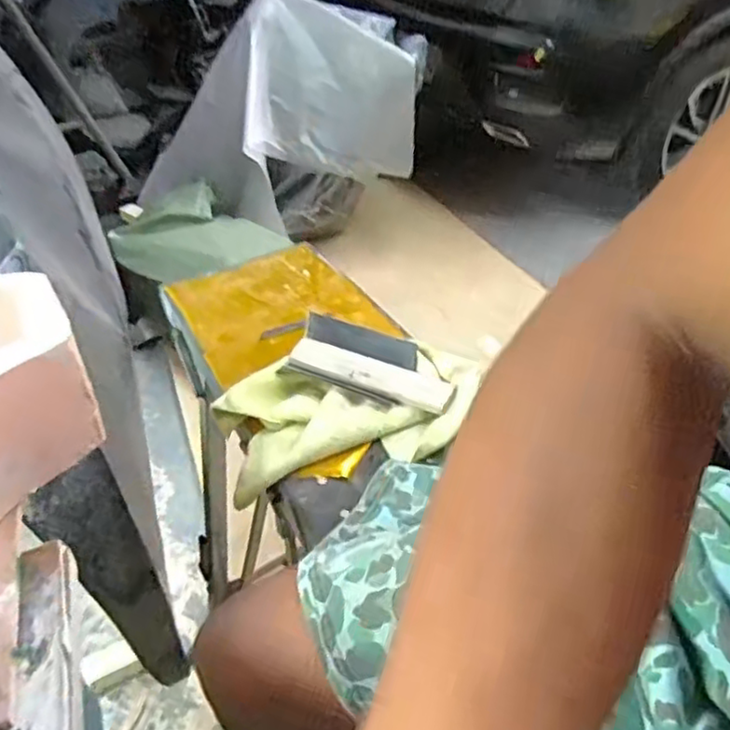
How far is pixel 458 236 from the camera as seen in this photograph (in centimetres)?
262.7

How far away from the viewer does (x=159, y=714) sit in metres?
1.16

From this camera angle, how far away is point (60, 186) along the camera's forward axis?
1.61 meters

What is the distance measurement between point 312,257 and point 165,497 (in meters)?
0.81

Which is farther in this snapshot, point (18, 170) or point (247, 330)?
point (18, 170)

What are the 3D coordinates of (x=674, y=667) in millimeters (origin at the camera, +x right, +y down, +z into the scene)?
(171, 167, 372)

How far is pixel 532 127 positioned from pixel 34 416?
7.370ft

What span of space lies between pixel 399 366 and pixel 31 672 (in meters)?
0.45

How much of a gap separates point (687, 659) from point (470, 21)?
2361mm

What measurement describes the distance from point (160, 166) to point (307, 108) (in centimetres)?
55.9

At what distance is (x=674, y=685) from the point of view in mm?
365

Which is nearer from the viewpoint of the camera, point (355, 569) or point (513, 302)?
point (355, 569)

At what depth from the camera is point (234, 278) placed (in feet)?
3.35

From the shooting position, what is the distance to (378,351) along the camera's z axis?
0.77 m

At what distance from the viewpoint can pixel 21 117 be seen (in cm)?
159.7

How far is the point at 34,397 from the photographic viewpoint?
22.87 inches

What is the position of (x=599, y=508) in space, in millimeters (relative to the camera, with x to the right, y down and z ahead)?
(66, 40, 190)

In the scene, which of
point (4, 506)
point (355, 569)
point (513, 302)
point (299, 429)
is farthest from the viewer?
point (513, 302)

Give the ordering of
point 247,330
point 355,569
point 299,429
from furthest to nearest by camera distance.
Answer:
1. point 247,330
2. point 299,429
3. point 355,569

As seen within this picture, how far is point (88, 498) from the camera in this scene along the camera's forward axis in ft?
3.11

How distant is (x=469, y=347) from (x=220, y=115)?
1153 millimetres

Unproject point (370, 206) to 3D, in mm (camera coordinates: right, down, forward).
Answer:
(21, -575, 2448)

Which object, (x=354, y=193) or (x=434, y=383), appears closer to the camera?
(x=434, y=383)
